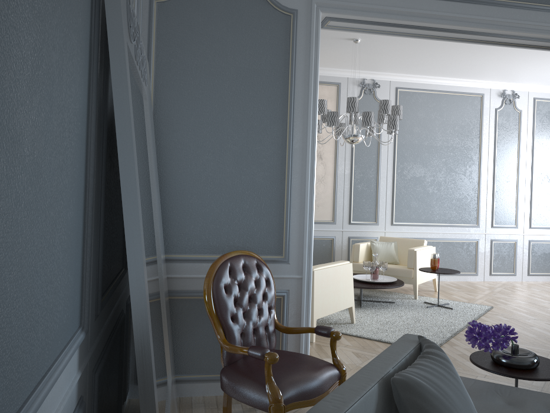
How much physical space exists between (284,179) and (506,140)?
210 inches

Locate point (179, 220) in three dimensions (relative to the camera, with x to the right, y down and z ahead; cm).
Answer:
(-52, 8, 287)

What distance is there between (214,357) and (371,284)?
2685 mm

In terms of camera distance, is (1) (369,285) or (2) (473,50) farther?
(2) (473,50)

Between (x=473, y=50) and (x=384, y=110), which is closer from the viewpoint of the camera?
(x=384, y=110)

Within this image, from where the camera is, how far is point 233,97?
9.51ft

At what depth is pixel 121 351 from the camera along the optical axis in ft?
7.84

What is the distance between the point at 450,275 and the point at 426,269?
6.12 ft

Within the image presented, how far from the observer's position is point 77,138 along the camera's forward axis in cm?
123

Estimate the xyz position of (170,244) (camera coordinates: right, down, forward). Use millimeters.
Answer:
(-572, 207, 2866)

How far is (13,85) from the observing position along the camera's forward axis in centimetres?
75

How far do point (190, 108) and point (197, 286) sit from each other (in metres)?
0.98

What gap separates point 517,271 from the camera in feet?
24.0

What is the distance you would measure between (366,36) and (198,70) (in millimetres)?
2919

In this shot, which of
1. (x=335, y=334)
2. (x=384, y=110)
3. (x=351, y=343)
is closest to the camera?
(x=335, y=334)

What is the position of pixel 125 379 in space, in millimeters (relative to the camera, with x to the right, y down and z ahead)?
(-730, 843, 2594)

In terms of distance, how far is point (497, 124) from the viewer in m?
7.17

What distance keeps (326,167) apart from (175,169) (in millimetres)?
4107

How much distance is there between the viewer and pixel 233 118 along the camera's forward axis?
2901 millimetres

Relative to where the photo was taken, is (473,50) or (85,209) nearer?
(85,209)

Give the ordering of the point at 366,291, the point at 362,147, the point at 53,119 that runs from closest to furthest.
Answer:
the point at 53,119, the point at 366,291, the point at 362,147

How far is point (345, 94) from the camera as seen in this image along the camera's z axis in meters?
6.77

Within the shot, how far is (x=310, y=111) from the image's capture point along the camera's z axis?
297cm
